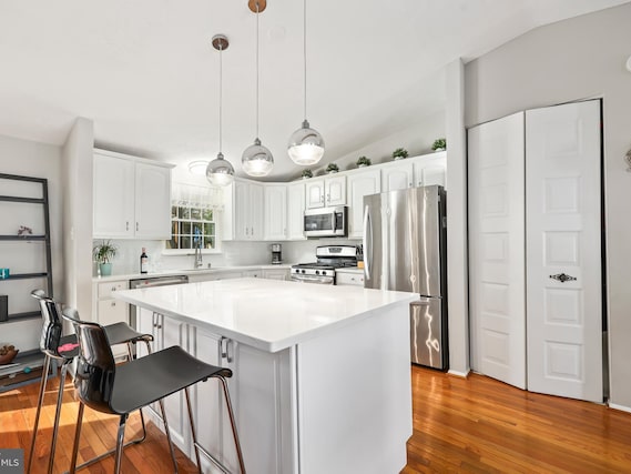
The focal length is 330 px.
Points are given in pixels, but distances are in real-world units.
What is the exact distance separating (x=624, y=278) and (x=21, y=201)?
5.20 meters

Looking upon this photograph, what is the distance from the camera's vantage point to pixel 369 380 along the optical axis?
1.62 metres

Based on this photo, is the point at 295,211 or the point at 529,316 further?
the point at 295,211

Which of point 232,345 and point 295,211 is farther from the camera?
point 295,211

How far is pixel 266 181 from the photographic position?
18.5 feet

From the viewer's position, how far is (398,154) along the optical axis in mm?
4226

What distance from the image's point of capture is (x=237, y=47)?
2582 millimetres

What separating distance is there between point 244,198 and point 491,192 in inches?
131

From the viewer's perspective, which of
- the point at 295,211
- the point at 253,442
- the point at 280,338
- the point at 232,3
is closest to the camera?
the point at 280,338

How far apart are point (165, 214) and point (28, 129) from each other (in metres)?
1.52

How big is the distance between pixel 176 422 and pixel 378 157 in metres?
4.07

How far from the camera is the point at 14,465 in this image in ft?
5.82

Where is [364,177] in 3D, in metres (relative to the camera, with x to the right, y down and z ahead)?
(0.66, -0.81, 4.48)

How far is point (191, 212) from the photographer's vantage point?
15.5ft

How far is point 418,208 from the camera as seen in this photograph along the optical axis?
11.1 feet

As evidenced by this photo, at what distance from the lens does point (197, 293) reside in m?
2.11

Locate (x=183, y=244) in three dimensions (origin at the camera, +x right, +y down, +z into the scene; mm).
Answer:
(-1889, 110, 4585)

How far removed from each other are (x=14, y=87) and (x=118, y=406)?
282cm

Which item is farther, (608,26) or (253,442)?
(608,26)

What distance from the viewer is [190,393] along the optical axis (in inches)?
70.6

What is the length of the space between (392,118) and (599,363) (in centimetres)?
320

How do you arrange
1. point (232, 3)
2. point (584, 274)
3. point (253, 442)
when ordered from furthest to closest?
point (584, 274), point (232, 3), point (253, 442)

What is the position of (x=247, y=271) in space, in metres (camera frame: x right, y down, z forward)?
(-0.99, 0.50, 4.72)
